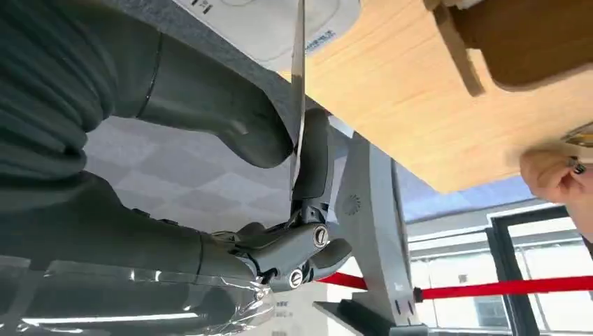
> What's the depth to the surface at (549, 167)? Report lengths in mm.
~393 millimetres
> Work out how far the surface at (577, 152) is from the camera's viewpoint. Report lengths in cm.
~40.9 centimetres
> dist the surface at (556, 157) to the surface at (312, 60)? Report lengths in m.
~0.367 metres
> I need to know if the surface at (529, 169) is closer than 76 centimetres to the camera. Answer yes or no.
yes
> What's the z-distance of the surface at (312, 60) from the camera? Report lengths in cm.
~25.7 centimetres
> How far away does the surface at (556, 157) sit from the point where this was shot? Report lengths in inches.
~15.6 inches
